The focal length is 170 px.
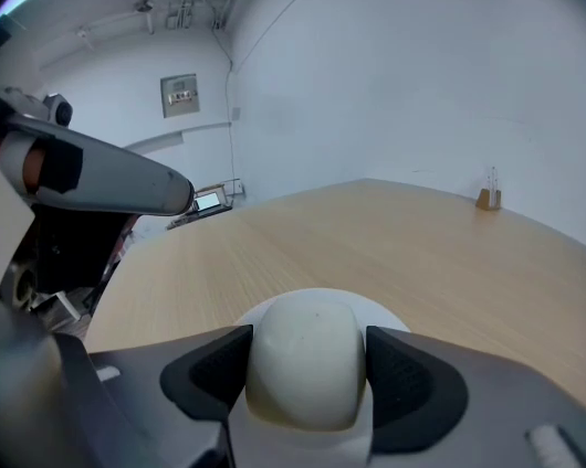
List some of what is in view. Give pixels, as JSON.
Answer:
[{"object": "white plate", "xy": [296, 467]}]

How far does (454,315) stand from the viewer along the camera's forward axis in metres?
0.109

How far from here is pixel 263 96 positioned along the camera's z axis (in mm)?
1224

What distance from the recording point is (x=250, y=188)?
200.9cm

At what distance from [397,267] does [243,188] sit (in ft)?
7.288

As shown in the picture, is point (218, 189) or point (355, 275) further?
point (218, 189)

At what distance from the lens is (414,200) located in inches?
15.71

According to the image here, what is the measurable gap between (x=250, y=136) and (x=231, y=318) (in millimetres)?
1908

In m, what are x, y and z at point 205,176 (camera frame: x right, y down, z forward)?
(-1.073, -0.711, 1.919)

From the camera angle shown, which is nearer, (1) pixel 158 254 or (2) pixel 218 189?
(1) pixel 158 254

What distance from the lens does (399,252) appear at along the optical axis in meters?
0.213

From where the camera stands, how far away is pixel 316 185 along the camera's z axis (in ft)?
3.563

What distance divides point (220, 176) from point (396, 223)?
2155mm

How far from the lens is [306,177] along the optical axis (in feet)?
3.759

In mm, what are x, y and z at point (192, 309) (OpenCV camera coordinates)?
(-117, 84, 169)

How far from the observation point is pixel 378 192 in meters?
0.495

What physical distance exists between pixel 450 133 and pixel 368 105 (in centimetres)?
36.6

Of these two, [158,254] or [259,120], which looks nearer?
[158,254]
